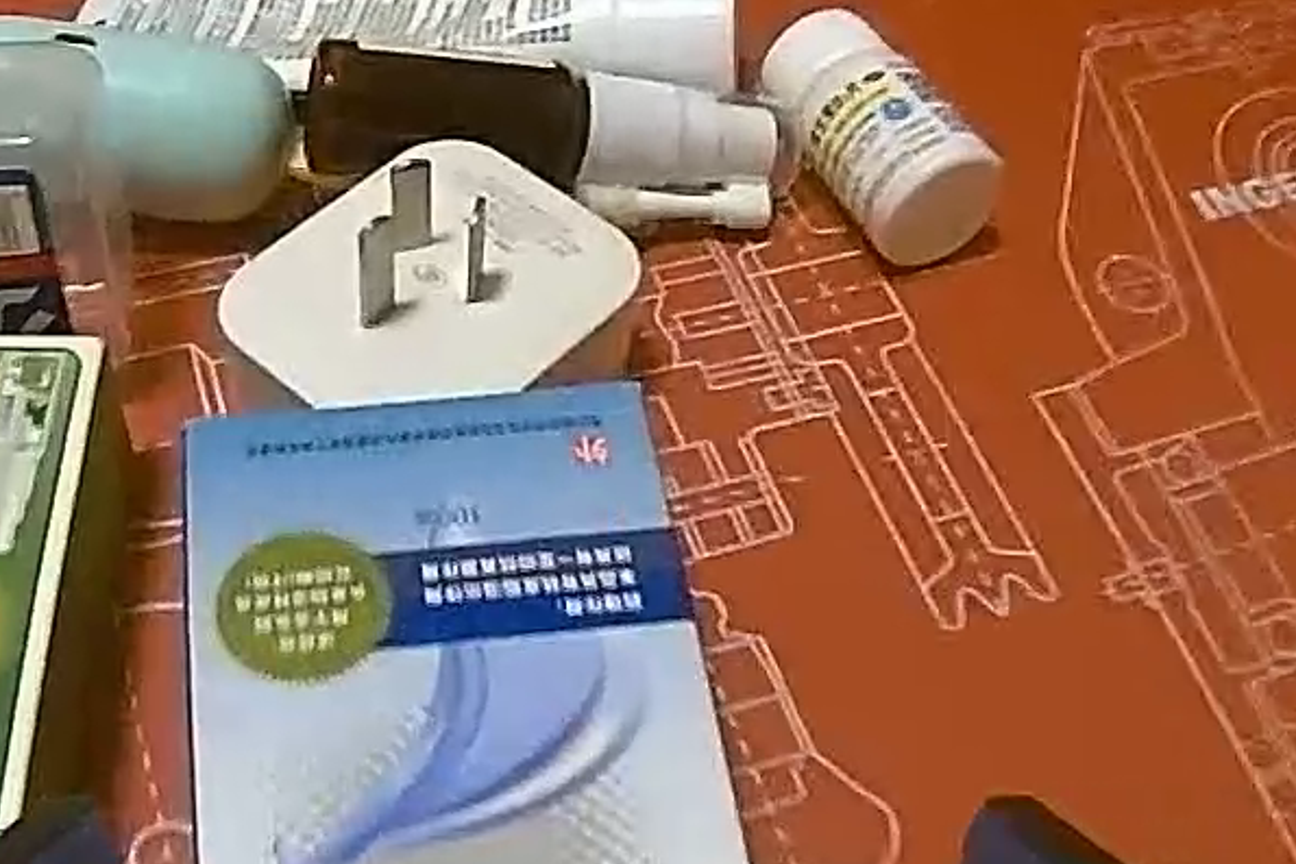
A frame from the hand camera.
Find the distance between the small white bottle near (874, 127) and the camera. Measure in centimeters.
28.3 centimeters

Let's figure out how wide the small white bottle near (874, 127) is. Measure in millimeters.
27 millimeters

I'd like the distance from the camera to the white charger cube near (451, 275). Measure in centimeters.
25.2 centimeters

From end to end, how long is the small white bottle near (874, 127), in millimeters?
53 millimeters

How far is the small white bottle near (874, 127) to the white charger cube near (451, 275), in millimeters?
85 millimeters

